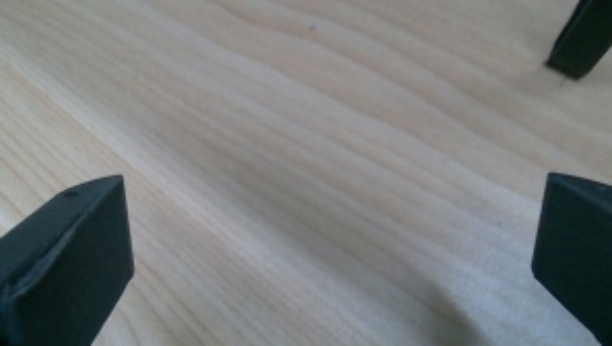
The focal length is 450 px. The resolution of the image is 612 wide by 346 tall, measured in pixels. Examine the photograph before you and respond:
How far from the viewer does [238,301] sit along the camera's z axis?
0.107m

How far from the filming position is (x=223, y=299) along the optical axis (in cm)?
10.7

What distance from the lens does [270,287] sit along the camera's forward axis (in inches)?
4.30

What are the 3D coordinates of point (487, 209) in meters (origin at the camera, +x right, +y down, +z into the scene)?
(0.050, 0.010, 0.125)

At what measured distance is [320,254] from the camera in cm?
11.5

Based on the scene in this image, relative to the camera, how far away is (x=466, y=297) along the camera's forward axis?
111mm

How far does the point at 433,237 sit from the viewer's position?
0.392 feet

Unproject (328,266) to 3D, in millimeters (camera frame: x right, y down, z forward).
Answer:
(6, 23, 113)

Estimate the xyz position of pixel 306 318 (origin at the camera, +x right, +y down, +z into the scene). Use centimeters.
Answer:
(0.0, 3.4, 10.6)

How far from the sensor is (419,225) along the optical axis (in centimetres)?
12.1

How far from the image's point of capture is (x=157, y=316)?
103 mm

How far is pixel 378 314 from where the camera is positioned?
0.108 m
